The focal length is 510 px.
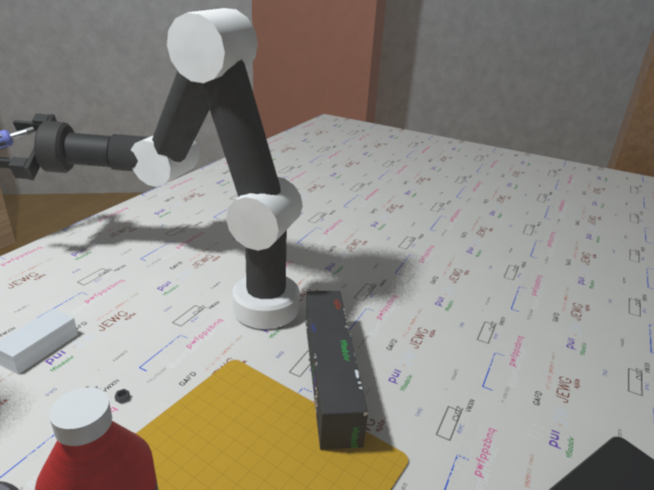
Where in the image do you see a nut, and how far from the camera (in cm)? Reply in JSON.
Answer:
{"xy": [120, 394], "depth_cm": 52.8}

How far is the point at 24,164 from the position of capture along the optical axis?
666 mm

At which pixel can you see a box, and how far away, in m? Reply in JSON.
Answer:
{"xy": [334, 373], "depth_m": 0.503}

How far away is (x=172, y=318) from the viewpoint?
0.65 metres

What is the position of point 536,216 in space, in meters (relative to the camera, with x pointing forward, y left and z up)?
(0.972, -0.396, 0.053)

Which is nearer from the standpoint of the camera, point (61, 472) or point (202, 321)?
point (61, 472)

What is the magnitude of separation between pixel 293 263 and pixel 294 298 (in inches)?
5.60

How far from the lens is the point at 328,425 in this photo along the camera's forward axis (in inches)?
18.36

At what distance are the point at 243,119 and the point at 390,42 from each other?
2440 mm

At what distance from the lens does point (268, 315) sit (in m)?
0.62

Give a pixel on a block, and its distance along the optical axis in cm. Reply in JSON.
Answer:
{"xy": [36, 340], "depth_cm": 56.0}

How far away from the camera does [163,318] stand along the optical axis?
2.119 feet

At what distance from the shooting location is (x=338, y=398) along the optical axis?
0.47m

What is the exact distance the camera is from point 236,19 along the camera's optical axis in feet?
1.71

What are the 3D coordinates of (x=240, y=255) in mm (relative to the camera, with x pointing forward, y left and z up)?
(791, 132, -16)

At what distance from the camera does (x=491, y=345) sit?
63.2 cm

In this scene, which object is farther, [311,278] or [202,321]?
[311,278]

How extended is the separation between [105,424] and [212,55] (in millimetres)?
355

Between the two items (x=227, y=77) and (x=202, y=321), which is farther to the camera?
(x=202, y=321)

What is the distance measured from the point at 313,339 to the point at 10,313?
1.278 feet
